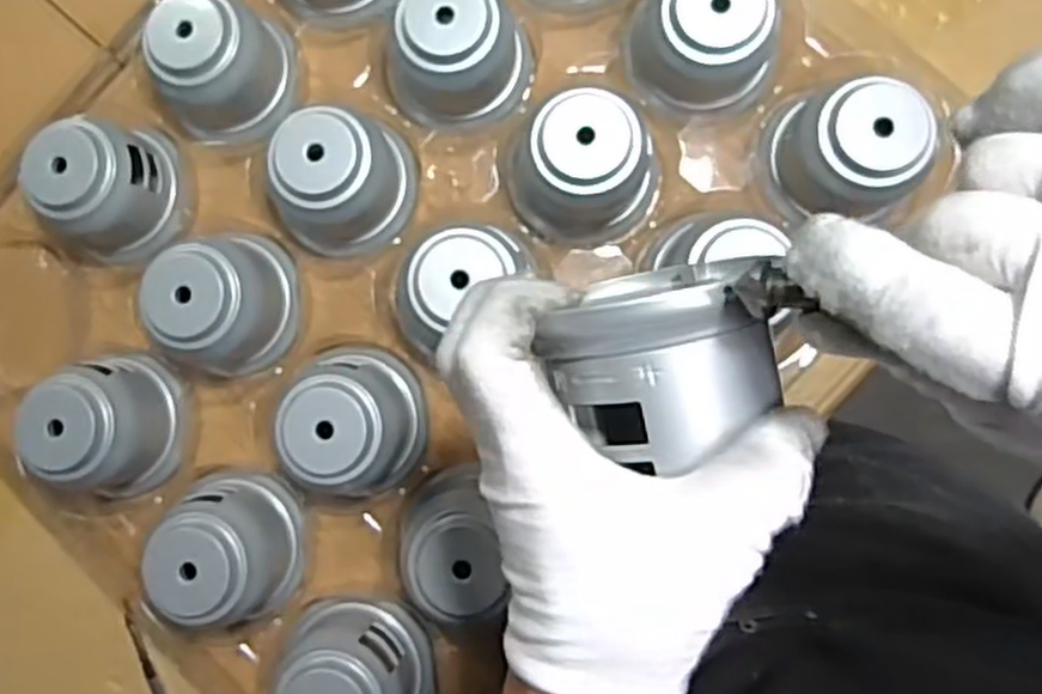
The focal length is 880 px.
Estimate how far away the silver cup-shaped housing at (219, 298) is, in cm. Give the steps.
Endpoints: (136, 305), (301, 305)
True size ≈ 9.9 cm
Size in the image = 301 - 136 = 165 px
Distance from the camera = focal length · true size / size in the image = 880 · 9.9 / 165 = 52.8 cm
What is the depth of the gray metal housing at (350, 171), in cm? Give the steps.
Endpoints: (264, 180), (417, 180)
True size ≈ 9.2 cm
Size in the image = 417 - 264 = 153 px
Distance from the camera = focal length · true size / size in the image = 880 · 9.2 / 153 = 52.9 cm
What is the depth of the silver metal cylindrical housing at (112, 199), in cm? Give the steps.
Endpoints: (17, 188), (186, 188)
True size ≈ 10.5 cm
Size in the image = 186 - 17 = 169 px
Distance from the camera = focal length · true size / size in the image = 880 · 10.5 / 169 = 54.7 cm
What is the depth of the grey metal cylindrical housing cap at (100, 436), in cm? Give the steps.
Endpoints: (11, 427), (188, 427)
True size ≈ 10.6 cm
Size in the image = 188 - 11 = 177 px
Distance from the camera = focal length · true size / size in the image = 880 · 10.6 / 177 = 52.7 cm
